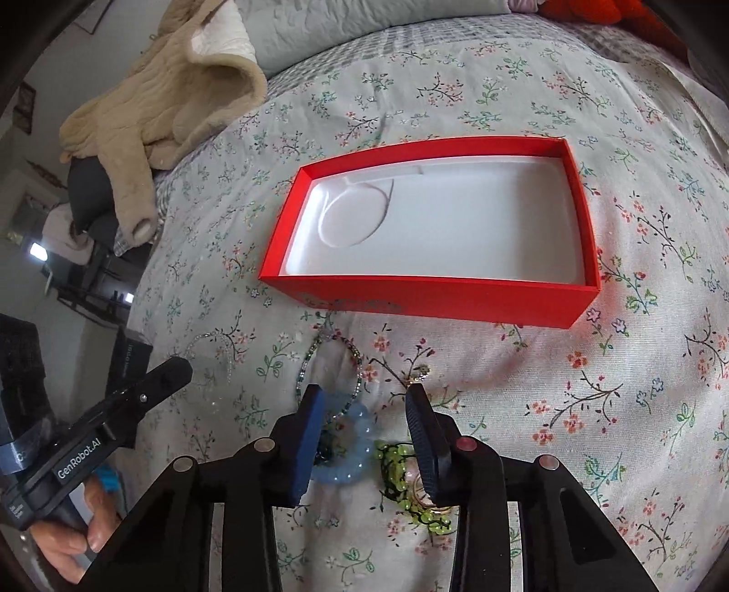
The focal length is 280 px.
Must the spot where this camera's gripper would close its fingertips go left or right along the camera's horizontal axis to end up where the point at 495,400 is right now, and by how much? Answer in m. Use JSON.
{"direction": "right", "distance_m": 0.066}

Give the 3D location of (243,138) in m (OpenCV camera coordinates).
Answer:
(-0.203, -0.301, 0.359)

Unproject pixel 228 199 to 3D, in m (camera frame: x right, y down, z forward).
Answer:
(-0.206, -0.181, 0.356)

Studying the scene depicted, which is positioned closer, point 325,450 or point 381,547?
point 381,547

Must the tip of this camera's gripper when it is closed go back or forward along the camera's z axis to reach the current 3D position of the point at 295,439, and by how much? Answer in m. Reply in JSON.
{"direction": "back", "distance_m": 0.050}

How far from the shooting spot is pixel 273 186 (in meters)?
0.31

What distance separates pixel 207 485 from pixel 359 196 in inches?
6.97

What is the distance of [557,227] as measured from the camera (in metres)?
0.11

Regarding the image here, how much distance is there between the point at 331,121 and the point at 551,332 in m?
0.34

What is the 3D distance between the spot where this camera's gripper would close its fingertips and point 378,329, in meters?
0.06

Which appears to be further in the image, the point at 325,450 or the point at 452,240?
the point at 325,450

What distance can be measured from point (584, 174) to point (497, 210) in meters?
0.10

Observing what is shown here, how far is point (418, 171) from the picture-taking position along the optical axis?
0.15 m

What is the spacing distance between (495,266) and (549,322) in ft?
0.14

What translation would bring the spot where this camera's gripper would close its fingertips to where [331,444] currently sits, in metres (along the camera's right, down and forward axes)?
(-0.024, 0.044, 0.041)

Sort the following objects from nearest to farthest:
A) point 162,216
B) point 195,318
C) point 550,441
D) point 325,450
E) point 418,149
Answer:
point 550,441 → point 418,149 → point 325,450 → point 195,318 → point 162,216

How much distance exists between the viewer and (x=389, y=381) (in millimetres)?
163

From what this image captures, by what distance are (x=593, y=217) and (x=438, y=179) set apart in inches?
4.32

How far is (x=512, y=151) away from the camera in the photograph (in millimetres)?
121

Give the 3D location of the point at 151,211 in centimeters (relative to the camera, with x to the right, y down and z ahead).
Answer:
(-61.0, -30.9, 58.2)

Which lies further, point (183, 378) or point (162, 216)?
point (162, 216)

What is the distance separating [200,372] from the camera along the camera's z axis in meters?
0.25

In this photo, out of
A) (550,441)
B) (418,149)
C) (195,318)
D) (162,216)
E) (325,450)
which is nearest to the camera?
(550,441)

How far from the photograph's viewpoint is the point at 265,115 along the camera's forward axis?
1.096ft

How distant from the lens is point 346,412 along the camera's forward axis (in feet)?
0.55

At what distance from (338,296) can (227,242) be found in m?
0.22

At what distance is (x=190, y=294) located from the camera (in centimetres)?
30.4
